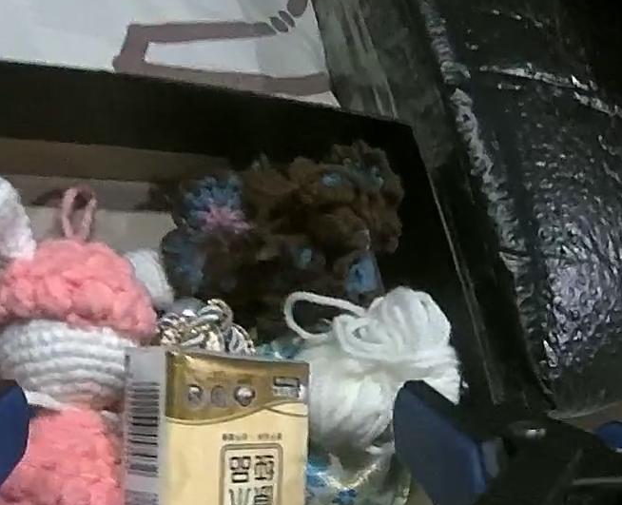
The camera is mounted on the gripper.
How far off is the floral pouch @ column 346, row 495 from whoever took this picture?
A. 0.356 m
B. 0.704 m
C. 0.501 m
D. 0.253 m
D.
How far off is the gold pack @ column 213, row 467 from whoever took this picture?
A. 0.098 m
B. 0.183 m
B.
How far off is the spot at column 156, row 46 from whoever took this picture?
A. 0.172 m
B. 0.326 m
B.
